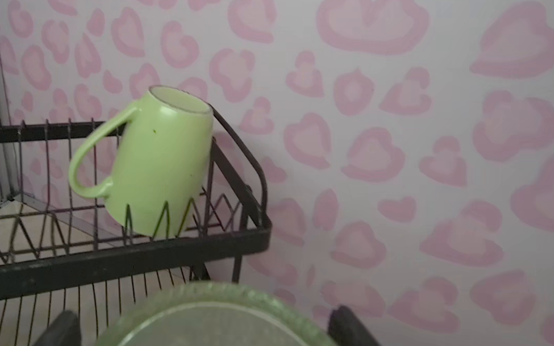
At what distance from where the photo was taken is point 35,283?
0.186 meters

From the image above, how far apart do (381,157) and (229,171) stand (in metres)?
0.185

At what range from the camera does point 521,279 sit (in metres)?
0.431

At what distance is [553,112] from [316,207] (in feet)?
0.771

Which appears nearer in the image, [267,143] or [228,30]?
[228,30]

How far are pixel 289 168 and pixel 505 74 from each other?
22.5 cm

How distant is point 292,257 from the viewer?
504mm

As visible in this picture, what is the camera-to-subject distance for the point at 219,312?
0.076m

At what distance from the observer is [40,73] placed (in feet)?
1.658

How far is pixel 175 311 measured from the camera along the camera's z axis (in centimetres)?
7.4

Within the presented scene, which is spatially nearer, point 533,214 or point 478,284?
point 533,214

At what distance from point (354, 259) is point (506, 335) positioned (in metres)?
0.161

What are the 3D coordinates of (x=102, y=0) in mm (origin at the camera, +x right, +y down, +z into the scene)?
(-242, -225, 428)

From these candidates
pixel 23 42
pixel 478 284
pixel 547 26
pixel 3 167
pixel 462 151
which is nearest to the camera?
pixel 547 26

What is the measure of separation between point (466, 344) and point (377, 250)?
13.4cm

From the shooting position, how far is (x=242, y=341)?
0.243 ft

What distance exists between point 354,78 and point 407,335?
0.306 m

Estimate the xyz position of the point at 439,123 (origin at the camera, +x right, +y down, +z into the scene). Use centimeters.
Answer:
(15.7, -4.9, 39.2)

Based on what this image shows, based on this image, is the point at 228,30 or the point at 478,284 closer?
the point at 228,30

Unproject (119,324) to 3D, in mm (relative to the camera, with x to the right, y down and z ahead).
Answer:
(-33, 29, 70)

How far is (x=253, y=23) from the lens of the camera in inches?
15.59

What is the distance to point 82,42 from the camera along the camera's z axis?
461mm

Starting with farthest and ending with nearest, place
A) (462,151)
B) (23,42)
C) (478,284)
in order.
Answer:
(23,42)
(478,284)
(462,151)
